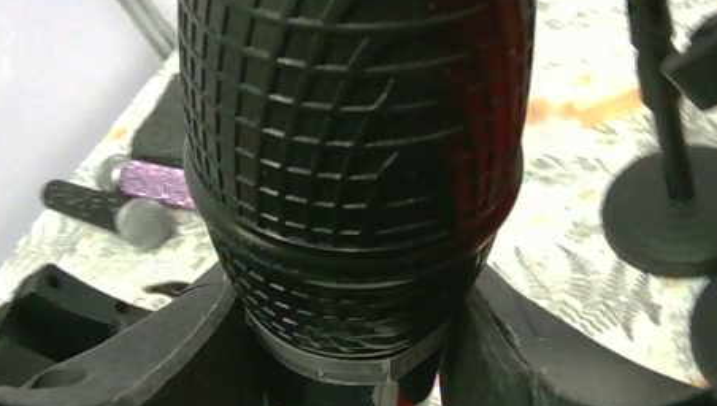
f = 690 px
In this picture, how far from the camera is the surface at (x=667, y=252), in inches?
About 17.7 inches

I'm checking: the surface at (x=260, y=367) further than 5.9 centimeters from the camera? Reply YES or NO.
YES

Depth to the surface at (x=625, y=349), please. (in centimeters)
About 43.3 centimeters

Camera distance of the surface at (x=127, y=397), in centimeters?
About 6.6 centimeters

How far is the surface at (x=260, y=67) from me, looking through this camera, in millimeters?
About 68 millimeters

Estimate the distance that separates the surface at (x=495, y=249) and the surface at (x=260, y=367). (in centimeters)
About 42.6 centimeters

